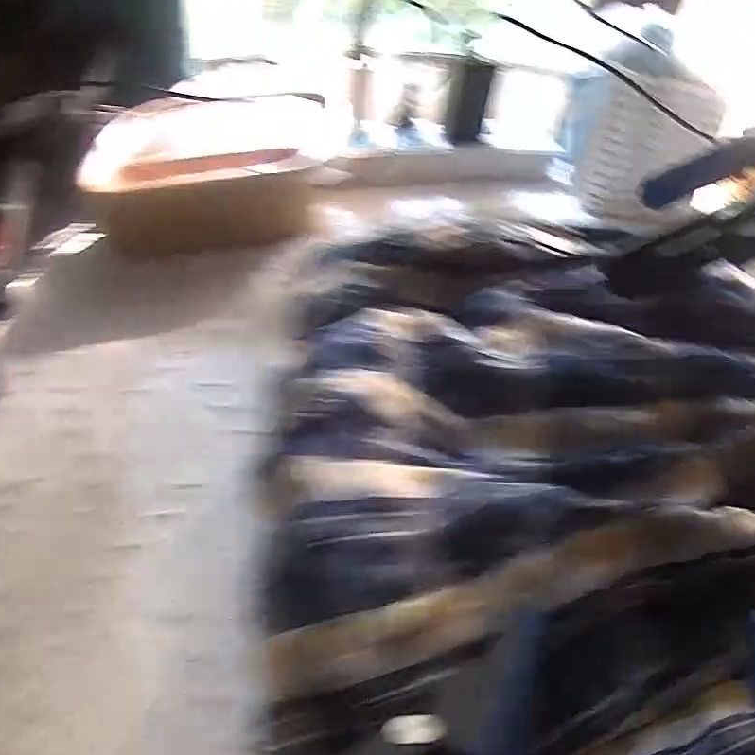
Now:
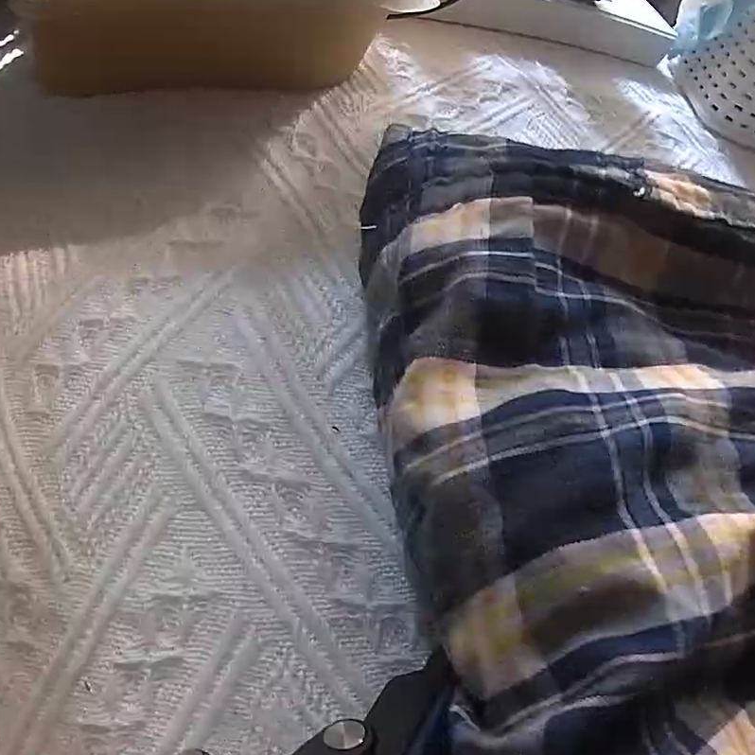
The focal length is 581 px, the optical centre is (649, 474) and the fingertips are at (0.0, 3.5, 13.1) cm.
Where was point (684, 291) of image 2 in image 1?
[452, 302]
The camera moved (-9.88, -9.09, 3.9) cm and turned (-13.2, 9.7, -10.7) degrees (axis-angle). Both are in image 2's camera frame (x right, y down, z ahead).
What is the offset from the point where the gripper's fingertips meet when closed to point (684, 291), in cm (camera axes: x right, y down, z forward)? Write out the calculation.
Match in image 1: (452, 302)
Lens distortion: too large to triangulate
Depth by eye ≈ 13.7 cm
Right of the camera ≈ 0.9 cm
Down from the camera ≈ -4.5 cm
From the fingertips = (right, down, depth) − fingertips = (0.9, -4.5, 13.7) − (0.0, 3.5, 13.1) = (0.9, -8.0, 0.6) cm
Is that point where the fingertips would close? no
